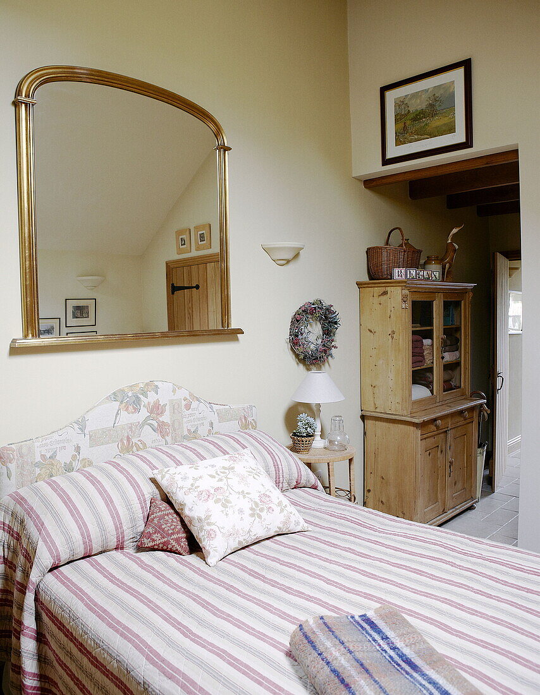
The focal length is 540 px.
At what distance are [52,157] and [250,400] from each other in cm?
151

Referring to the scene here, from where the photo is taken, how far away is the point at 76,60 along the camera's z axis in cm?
220

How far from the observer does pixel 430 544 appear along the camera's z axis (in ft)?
6.15

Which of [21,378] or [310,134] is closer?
[21,378]

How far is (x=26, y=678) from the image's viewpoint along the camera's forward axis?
1641 millimetres

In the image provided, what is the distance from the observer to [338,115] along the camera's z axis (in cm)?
348

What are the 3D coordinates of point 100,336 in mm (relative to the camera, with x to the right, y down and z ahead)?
(-709, -46, 2264)

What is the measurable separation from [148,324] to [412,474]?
6.41 feet

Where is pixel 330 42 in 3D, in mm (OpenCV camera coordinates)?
(380, -1918, 3408)

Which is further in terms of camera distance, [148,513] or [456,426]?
[456,426]

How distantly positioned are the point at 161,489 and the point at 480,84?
2.70 m

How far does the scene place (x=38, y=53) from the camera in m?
2.09

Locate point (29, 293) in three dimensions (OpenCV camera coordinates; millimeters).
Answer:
(-918, -206, 2068)

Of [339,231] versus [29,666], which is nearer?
[29,666]

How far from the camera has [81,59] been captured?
2217mm

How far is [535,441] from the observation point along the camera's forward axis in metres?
2.93

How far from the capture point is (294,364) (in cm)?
319

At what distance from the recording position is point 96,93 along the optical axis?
2.25 m

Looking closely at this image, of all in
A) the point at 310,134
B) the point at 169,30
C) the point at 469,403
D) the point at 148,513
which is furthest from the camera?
the point at 469,403

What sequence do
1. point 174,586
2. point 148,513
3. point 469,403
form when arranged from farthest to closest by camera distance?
1. point 469,403
2. point 148,513
3. point 174,586

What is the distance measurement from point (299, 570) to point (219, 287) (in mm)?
1490

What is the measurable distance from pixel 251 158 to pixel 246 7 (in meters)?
0.79

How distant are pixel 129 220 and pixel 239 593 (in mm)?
1624
